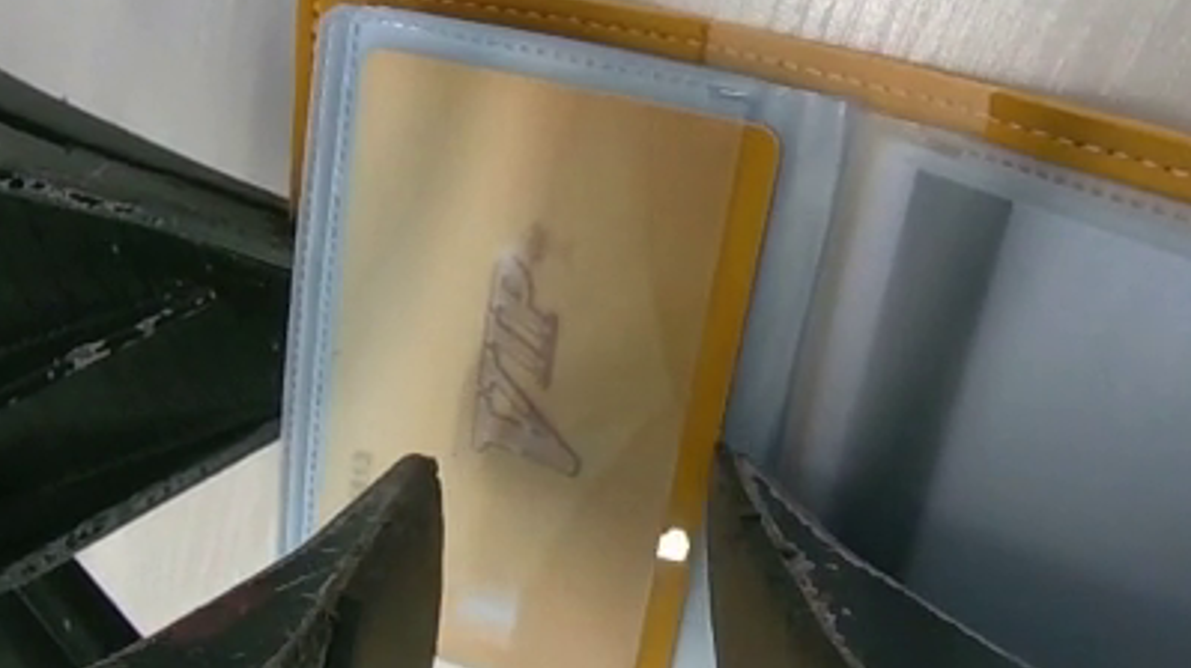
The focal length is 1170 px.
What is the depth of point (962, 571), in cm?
13.3
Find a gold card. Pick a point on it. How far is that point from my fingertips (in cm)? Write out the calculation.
Where the fingertips would meet: at (576, 479), depth ≈ 14.9 cm
Gold card: at (550, 243), depth ≈ 14.9 cm
Ahead = object depth - fingertip depth = 14.9 - 14.9 = 0.0 cm
Right of the fingertips ≈ -0.3 cm
Down from the fingertips ≈ -3.0 cm
Total distance = sqrt(ahead^2 + right^2 + down^2) = sqrt(0.0^2 + (-0.3)^2 + (-3.0)^2) = 3.0 cm
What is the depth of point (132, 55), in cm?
23.1
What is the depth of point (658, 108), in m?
0.14
